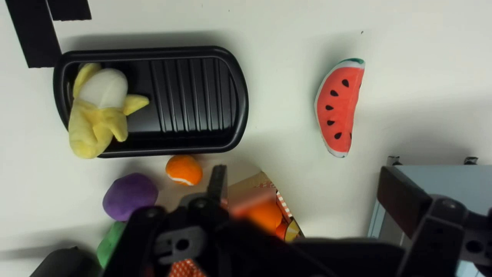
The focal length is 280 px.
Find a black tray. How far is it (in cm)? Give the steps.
Position in the image: (188, 78)
Edge pixels: (149, 48), (153, 154)
Size in pixels = √((153 - 149)² + (154 - 48)²) = 106 px
True size ≈ 15.1 cm
Depth = focal length · true size / size in pixels = 280 · 15.1 / 106 = 39.9 cm
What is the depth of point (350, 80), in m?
0.356
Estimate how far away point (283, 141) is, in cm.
44.6
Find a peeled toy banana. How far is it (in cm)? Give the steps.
Position in the image: (103, 106)
Edge pixels: (73, 152), (122, 73)
Size in pixels = √((122 - 73)² + (152 - 73)²) = 93 px
True size ≈ 12.2 cm
Depth = focal length · true size / size in pixels = 280 · 12.2 / 93 = 36.7 cm
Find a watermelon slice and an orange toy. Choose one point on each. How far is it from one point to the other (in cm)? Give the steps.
Watermelon slice: at (337, 97), depth ≈ 37.1 cm
Orange toy: at (183, 168), depth ≈ 40.7 cm
Difference across the image ≈ 23.2 cm
Depth difference = 40.7 - 37.1 = 3.6 cm
Straight-line distance = √(difference across the image² + depth difference²) = √(23.2² + 3.6²) = 23.5 cm
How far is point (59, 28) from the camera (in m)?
0.368
